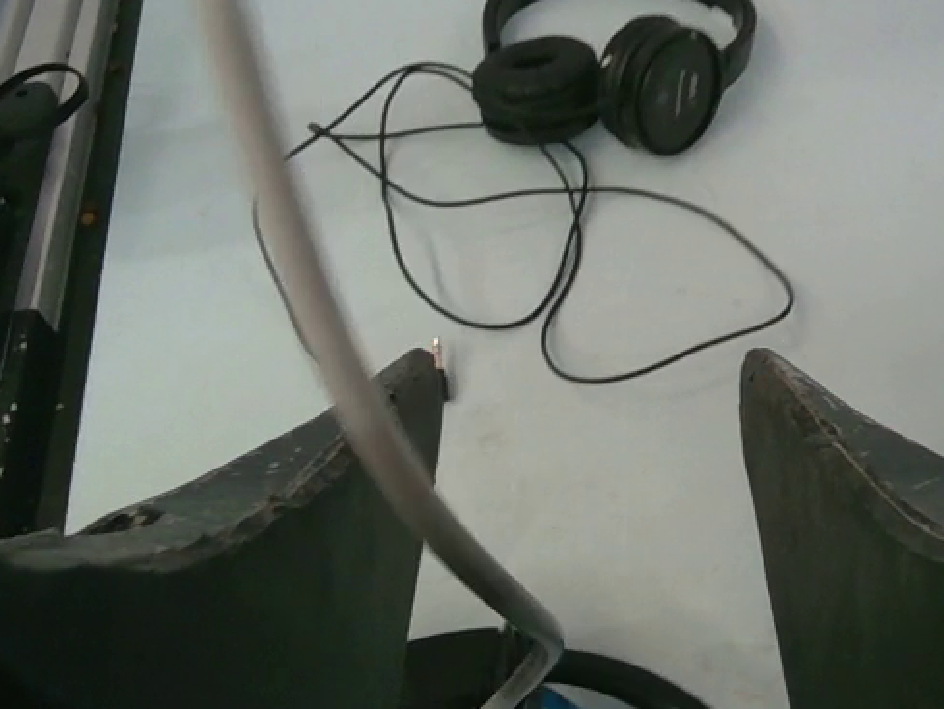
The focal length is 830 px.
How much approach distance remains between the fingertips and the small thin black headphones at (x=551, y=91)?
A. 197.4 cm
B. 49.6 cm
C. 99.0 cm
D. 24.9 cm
D.
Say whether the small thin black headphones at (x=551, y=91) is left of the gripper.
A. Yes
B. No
A.
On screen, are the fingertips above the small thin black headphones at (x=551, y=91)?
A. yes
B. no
B.
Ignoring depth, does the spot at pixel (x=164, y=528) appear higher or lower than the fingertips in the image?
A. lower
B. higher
A.
